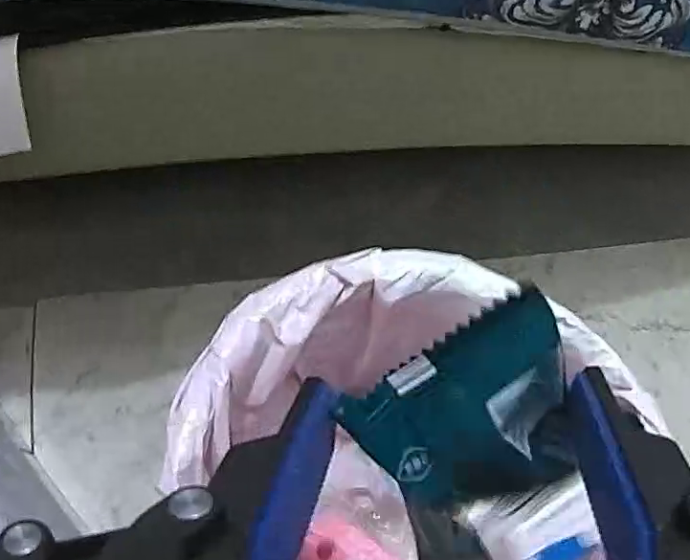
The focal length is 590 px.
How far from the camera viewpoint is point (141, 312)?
605 mm

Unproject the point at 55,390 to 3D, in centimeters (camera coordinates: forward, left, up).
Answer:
(54.1, 29.7, -11.2)

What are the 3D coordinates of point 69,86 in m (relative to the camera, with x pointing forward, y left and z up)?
(0.433, 0.234, 0.153)

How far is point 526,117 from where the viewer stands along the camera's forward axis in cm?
60.4

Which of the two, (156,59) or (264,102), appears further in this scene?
(264,102)

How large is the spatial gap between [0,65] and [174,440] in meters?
0.330

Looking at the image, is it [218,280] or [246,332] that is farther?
[218,280]

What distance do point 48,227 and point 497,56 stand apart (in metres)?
0.540

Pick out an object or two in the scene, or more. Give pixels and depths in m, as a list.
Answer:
- pink-lined bin (224, 379): 0.287 m

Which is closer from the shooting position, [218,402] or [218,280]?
[218,402]

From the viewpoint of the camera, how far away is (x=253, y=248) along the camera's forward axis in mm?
671

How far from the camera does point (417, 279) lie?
337 millimetres

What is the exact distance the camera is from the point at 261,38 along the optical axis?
0.450 metres

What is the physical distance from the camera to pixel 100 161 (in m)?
0.511

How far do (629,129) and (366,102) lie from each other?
35.7 centimetres

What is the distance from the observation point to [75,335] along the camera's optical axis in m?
0.578

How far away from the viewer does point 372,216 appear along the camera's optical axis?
28.54 inches

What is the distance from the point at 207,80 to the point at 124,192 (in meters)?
0.273
